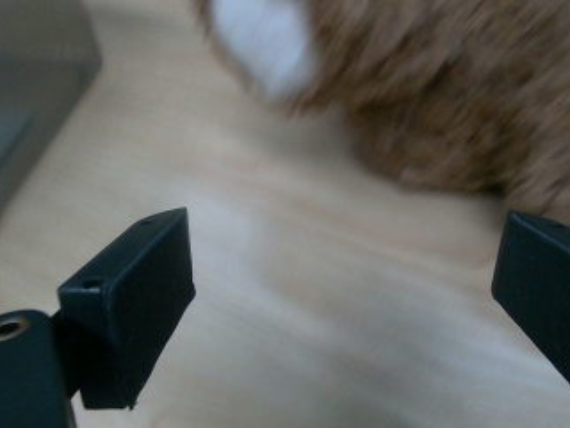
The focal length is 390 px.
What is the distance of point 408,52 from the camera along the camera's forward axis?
164 millimetres

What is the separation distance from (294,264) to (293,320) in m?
0.028

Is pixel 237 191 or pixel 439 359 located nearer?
pixel 439 359

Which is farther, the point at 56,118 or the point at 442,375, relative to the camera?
the point at 56,118

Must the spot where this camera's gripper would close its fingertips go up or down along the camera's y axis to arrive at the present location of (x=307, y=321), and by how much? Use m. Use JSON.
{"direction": "down", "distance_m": 0.041}

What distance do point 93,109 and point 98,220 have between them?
0.101m

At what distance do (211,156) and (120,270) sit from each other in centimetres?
17.6

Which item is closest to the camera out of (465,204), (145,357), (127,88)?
(145,357)

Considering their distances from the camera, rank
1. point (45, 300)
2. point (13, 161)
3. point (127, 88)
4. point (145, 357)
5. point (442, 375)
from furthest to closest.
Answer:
point (127, 88) > point (13, 161) > point (45, 300) > point (442, 375) > point (145, 357)

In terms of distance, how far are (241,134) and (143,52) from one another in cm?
13.3

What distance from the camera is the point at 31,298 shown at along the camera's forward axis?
0.605 feet

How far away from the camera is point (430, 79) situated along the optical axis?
0.565 ft

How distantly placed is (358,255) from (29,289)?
0.157 metres

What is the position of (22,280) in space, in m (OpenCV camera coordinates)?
(-0.125, 0.032, 0.190)

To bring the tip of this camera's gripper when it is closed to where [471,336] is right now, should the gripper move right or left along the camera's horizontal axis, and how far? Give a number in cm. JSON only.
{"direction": "right", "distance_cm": 6.6}

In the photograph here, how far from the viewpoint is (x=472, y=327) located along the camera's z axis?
0.165 m

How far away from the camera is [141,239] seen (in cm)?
7.7

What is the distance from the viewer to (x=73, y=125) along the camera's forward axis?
260 mm

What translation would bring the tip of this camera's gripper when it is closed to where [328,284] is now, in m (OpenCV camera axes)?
(0.006, 0.027, 0.070)

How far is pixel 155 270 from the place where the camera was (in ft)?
0.250

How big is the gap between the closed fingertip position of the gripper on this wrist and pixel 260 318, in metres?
0.078

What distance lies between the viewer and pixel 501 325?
0.165 m

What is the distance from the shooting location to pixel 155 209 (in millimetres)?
212

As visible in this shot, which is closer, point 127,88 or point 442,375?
point 442,375

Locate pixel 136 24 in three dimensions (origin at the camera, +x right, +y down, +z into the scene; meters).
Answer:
(-0.129, -0.166, 0.342)

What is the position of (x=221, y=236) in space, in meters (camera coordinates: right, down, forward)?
(-0.032, 0.011, 0.200)

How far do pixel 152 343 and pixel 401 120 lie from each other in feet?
0.527
